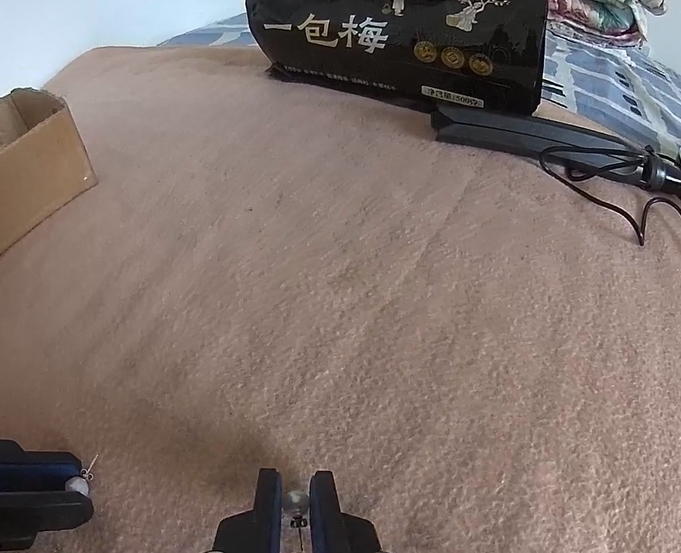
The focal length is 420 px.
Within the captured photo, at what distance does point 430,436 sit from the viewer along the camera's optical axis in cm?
13.2

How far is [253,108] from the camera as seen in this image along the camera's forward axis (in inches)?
12.12

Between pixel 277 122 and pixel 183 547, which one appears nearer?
pixel 183 547

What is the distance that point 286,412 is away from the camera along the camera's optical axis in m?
0.14

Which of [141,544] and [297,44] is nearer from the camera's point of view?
[141,544]

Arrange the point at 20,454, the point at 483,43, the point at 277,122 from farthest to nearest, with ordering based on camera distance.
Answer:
the point at 277,122, the point at 483,43, the point at 20,454

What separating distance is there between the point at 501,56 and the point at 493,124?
0.05m

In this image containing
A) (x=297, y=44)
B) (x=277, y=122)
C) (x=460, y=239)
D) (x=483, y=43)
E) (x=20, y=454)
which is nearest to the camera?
(x=20, y=454)

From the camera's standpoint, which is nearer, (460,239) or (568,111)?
(460,239)

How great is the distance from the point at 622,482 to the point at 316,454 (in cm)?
11.7

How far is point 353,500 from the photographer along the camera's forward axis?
4.62 inches

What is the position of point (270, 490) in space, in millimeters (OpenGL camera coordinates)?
(-17, -55, -97)

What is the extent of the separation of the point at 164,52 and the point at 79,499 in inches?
20.44

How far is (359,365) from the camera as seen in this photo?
152 millimetres

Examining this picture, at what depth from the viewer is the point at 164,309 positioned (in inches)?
6.66

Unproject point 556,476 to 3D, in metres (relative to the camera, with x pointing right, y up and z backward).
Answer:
(0.078, -0.064, -0.122)

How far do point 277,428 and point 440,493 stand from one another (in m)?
0.06

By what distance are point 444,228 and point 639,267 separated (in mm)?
121

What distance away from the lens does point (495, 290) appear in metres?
0.18

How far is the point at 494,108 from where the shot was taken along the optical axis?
0.27 m

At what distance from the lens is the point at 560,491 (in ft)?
0.39

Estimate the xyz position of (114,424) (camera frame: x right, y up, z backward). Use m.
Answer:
(-0.083, -0.052, -0.132)

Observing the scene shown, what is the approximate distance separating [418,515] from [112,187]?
0.25 metres
